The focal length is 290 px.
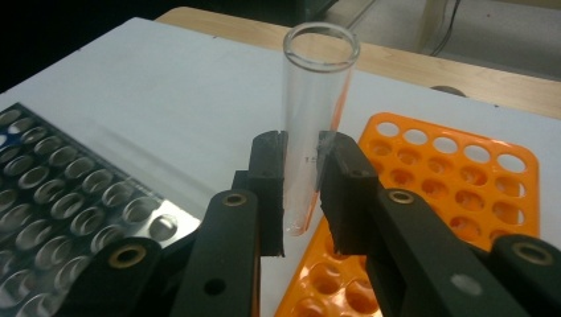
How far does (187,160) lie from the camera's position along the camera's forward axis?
11.97 inches

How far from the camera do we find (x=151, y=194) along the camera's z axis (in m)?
0.190

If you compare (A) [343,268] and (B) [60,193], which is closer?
(A) [343,268]

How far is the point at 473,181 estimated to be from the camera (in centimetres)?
20.8

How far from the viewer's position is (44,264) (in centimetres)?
16.5

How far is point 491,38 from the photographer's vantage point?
1537 millimetres

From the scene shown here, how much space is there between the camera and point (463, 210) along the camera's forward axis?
190mm

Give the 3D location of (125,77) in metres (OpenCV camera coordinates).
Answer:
(-0.225, -0.118, 0.415)

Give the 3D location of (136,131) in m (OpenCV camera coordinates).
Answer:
(-0.170, -0.032, 0.340)

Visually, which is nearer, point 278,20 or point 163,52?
point 163,52

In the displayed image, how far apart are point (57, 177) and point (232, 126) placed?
0.562ft

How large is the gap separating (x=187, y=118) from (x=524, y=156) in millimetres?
326

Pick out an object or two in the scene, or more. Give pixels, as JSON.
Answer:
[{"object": "clear glass test tube", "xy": [315, 112]}]

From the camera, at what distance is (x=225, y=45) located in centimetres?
44.7

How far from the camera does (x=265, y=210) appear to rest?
79 mm

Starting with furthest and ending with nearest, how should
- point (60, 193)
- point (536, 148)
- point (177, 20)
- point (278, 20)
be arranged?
point (278, 20) → point (177, 20) → point (536, 148) → point (60, 193)

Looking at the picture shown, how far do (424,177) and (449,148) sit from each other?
0.134 feet

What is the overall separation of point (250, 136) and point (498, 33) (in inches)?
73.46
